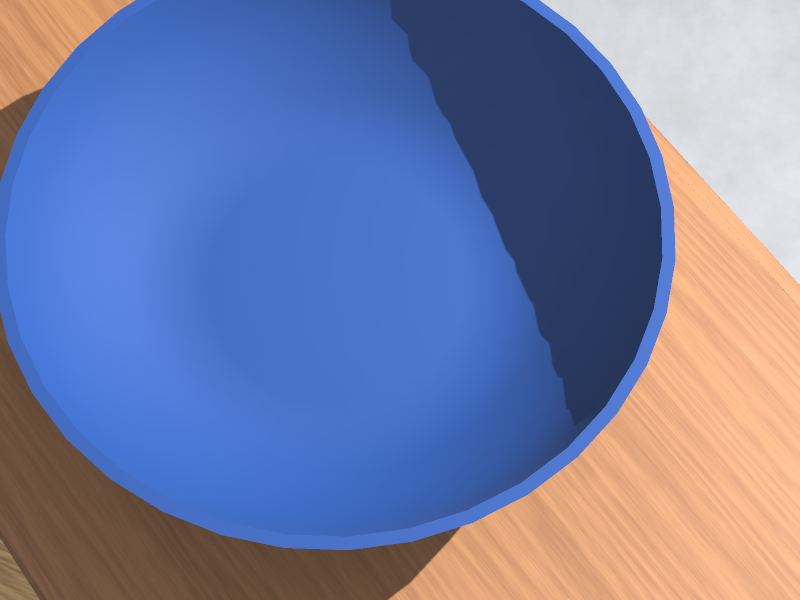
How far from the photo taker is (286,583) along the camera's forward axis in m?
0.42

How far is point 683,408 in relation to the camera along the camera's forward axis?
0.43 metres

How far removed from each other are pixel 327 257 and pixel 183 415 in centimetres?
5.5

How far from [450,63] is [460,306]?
6.3 cm

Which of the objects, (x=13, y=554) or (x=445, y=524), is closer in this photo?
(x=445, y=524)

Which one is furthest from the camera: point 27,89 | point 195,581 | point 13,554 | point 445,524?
point 13,554

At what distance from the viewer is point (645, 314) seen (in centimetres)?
41.0

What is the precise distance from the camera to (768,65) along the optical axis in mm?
1967

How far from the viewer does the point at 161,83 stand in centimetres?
45.0

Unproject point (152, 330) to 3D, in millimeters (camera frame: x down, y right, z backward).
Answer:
(7, -59, -436)

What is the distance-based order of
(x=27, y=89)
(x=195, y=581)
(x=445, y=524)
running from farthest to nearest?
(x=27, y=89) → (x=195, y=581) → (x=445, y=524)

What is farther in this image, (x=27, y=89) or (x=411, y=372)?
(x=27, y=89)

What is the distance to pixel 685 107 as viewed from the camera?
1.94 metres

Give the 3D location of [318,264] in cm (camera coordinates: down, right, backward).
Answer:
(-0.9, -2.0, -44.6)

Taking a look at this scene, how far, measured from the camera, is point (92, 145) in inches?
17.35

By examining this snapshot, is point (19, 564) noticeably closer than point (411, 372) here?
No

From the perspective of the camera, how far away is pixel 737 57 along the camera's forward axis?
1971 mm

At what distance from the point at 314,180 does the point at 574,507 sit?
0.10 m

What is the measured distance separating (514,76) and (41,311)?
129 millimetres

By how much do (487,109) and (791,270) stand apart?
145.9 centimetres

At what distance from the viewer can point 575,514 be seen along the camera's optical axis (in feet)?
1.39

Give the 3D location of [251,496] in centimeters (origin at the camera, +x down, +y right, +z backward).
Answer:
(4.4, -3.3, -40.7)

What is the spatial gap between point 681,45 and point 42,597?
1199mm
